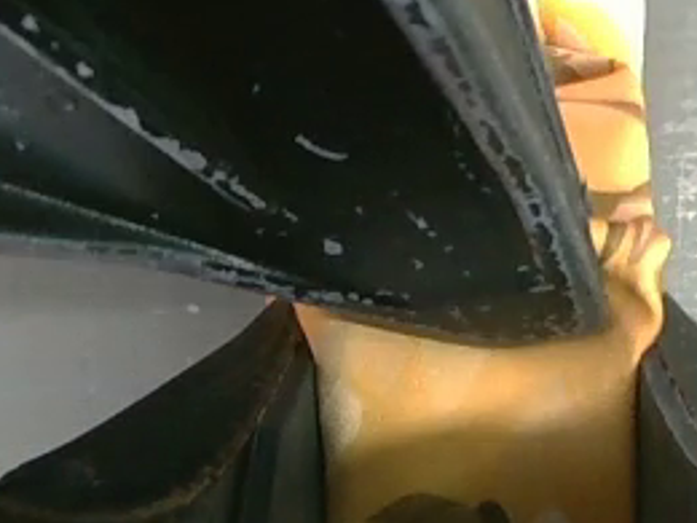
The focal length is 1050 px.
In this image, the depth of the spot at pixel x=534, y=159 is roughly 0.075 m.
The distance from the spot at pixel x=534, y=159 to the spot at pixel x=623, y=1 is 0.049 m.
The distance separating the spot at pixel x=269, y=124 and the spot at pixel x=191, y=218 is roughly 0.013 m.
